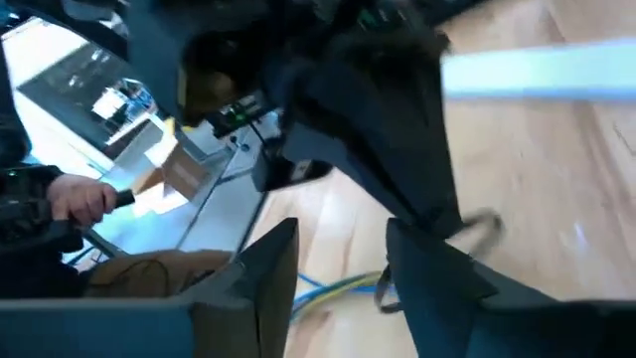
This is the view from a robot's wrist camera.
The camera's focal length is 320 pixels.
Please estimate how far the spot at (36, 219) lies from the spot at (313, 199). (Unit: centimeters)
45.0

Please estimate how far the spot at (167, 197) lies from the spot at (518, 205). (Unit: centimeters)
266.0

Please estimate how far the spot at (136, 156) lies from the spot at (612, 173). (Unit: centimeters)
343.6

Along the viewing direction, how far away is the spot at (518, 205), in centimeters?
19.4

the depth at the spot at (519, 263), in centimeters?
17.2

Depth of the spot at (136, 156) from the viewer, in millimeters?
3046

